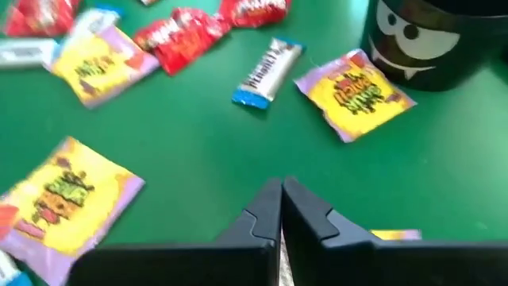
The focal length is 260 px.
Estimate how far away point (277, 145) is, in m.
0.21
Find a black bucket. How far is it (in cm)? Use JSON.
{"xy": [431, 39], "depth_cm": 18.2}
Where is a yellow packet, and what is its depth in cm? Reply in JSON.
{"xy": [346, 86], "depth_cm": 22.4}
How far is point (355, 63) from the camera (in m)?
0.23
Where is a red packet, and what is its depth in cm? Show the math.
Pixel: (249, 13)
Opposite edges: (221, 13), (286, 13)
Size in pixels = 286 - 221 = 65 px
True size: about 7.2 cm
Distance from the camera = focal length * true size / size in pixels = 260 * 7.2 / 65 = 28.8 cm
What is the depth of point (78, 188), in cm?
19.2
